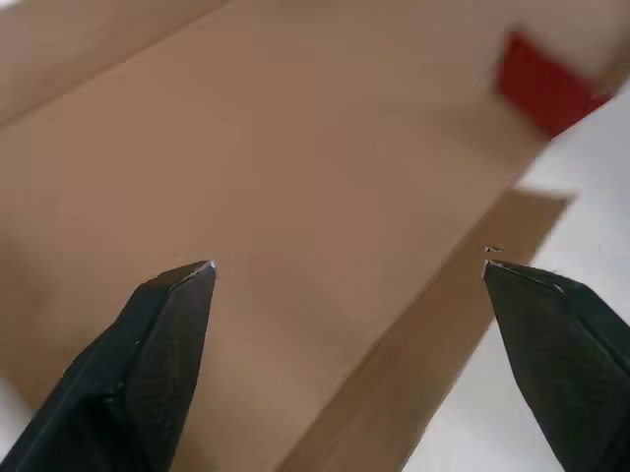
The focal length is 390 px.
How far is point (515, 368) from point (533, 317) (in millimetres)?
16

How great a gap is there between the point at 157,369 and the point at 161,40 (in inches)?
8.70

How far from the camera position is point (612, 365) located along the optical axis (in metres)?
0.06

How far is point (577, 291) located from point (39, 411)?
9.2 cm

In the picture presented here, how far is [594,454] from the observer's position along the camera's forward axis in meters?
0.06

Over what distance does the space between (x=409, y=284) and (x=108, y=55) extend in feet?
0.66

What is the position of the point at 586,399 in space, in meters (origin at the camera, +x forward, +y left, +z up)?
(0.064, -0.045, -0.027)

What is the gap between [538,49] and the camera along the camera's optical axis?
0.626 ft

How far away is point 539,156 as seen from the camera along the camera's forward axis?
0.23 m

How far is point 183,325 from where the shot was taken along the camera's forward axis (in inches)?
3.03

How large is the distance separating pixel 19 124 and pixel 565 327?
0.24 metres

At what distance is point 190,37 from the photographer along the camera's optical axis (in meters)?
0.23

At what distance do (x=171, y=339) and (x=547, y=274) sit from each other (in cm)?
7.7

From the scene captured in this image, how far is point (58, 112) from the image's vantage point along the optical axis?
0.641 ft

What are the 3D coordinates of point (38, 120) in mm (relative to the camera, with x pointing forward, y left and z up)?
(192, 139, 58)

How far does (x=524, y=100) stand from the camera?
21.4cm

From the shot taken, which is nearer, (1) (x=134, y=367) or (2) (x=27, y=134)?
(1) (x=134, y=367)

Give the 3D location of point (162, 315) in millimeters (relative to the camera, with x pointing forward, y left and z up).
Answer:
(68, 27, -14)

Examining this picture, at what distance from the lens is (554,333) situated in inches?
2.85
